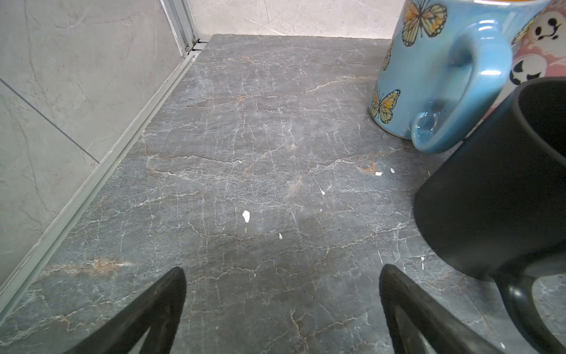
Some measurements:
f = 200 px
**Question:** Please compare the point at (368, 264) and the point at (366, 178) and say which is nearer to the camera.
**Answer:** The point at (368, 264).

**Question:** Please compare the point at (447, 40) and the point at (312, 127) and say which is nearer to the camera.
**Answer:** The point at (447, 40).

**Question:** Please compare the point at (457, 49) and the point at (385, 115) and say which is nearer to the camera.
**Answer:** The point at (457, 49).

